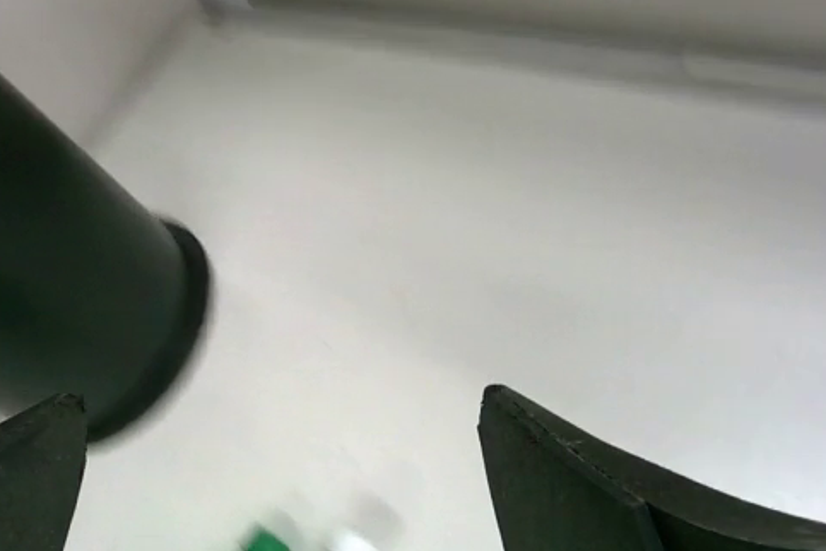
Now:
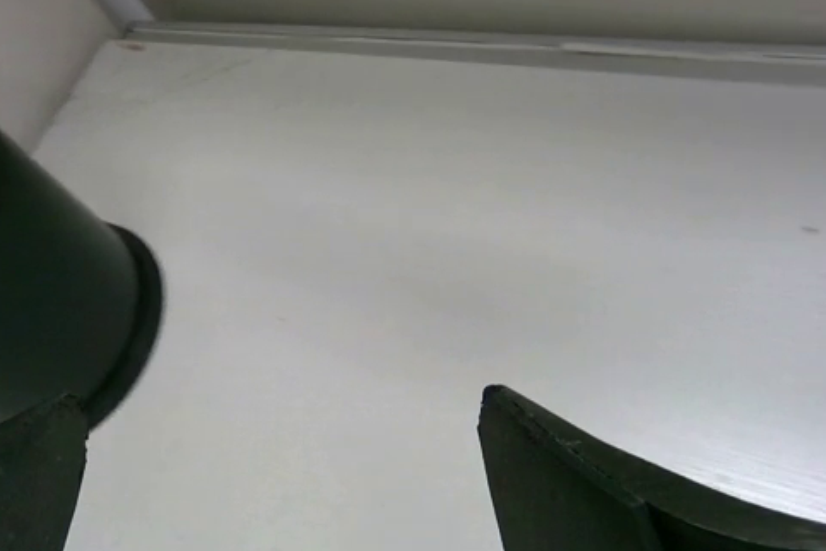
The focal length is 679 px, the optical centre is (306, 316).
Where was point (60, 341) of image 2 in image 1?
[95, 346]
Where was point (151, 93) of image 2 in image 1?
[229, 81]
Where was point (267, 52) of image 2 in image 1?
[353, 46]
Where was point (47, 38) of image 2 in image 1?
[132, 16]
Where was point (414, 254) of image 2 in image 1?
[479, 293]
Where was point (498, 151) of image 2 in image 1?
[591, 185]
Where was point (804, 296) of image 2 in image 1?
out of view
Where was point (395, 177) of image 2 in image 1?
[471, 202]
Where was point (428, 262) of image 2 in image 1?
[493, 305]
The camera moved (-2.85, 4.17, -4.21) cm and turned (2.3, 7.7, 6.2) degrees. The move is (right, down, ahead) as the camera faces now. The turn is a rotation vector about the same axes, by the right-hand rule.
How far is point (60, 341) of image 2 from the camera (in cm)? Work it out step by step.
Match in image 1: (95, 346)
Lens distortion: small
Corrected for the turn = (95, 346) rotated by (-2.3, -7.7, -6.2) degrees = (-4, 405)
Disparity in x = -4 - 60 = -64 px
Pixels from centre = -4 - 306 = -310 px
Depth = (focal length * move right - pixels from centre * move ahead) / disparity = (679 * (-2.85) - (-310) * (-4.21)) / (-64) = (-1935.15 - 1305.1) / (-64) = -3240.25 / (-64) = 50.6 cm
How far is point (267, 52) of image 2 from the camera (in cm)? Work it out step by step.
Match in image 1: (353, 46)
Lens distortion: small
Corrected for the turn = (353, 46) rotated by (-2.3, -7.7, -6.2) degrees = (234, 78)
Disparity in x = 234 - 267 = -33 px
Pixels from centre = 234 - 306 = -72 px
Depth = (focal length * move right - pixels from centre * move ahead) / disparity = (679 * (-2.85) - (-72) * (-4.21)) / (-33) = (-1935.15 - 303.12) / (-33) = -2238.27 / (-33) = 67.8 cm
